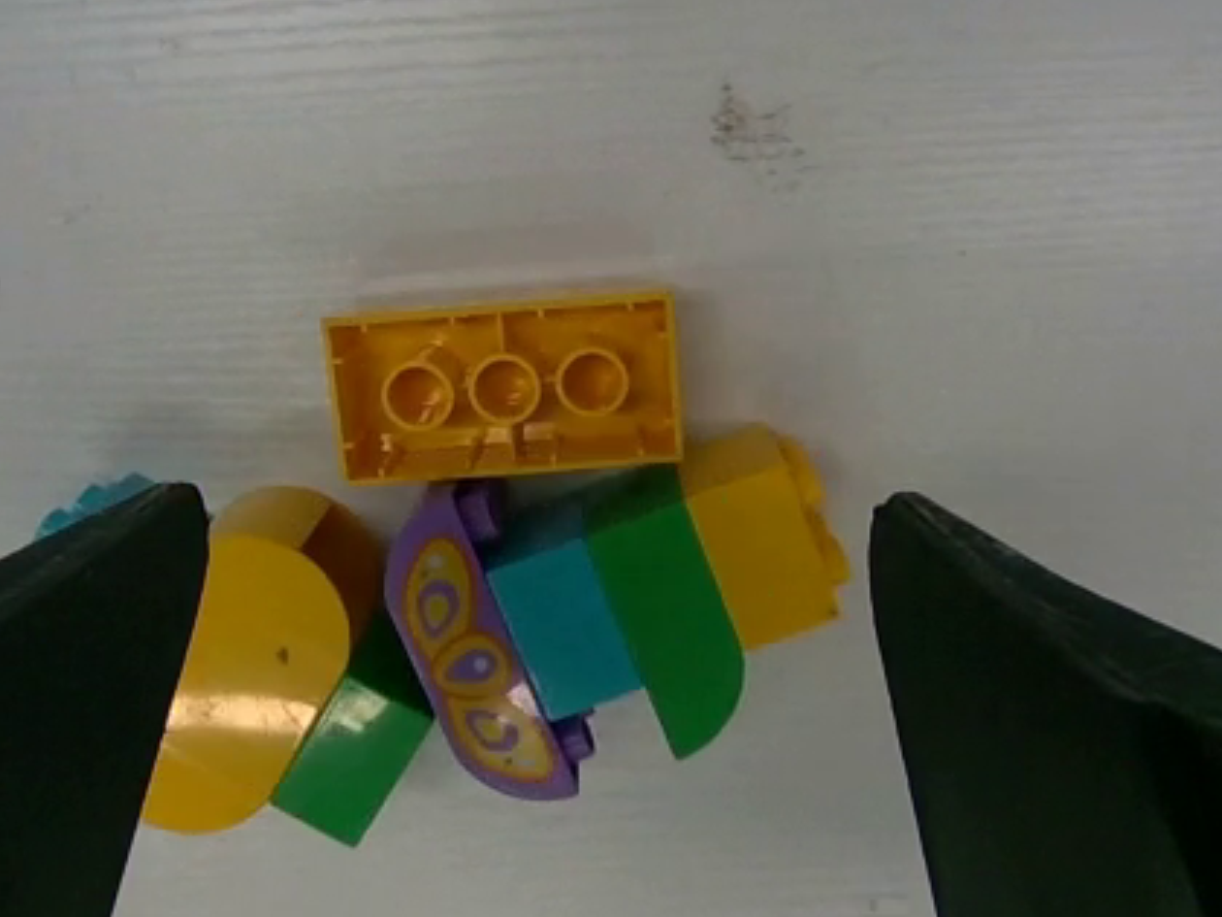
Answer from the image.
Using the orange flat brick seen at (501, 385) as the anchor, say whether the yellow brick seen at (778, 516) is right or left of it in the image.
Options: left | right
right
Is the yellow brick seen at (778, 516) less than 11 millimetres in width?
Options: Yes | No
No
